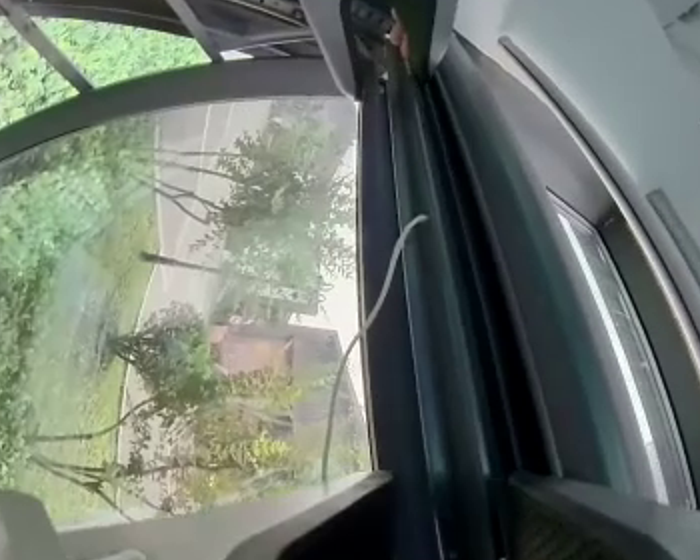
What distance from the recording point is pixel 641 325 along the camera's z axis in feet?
1.492

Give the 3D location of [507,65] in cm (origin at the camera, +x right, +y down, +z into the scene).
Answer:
(20.1, -32.6, 36.5)

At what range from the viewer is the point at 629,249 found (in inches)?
20.91

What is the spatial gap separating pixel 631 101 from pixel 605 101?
2.12 inches

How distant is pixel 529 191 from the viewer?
114 millimetres

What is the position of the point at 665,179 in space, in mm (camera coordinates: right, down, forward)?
(697, -279, 454)

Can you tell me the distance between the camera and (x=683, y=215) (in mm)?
428

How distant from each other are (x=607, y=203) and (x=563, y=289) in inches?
28.79

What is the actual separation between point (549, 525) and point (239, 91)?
0.506 meters

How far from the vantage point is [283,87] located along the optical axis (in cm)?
38.8

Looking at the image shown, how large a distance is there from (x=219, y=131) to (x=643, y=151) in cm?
72.8

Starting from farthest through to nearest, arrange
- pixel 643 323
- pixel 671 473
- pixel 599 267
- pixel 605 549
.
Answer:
pixel 599 267 > pixel 643 323 > pixel 671 473 > pixel 605 549

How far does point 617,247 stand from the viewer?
563 millimetres

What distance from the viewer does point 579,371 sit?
78 millimetres

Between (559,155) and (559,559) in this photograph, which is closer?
(559,559)

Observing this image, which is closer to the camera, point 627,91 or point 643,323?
point 627,91

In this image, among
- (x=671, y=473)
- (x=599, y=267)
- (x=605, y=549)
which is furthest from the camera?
(x=599, y=267)

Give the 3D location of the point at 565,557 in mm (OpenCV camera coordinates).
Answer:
(48, 68, 43)

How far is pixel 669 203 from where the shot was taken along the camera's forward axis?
454mm

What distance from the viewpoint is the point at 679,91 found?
29.9 cm

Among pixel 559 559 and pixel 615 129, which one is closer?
pixel 559 559

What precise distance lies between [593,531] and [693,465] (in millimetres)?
692

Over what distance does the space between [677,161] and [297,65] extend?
767mm
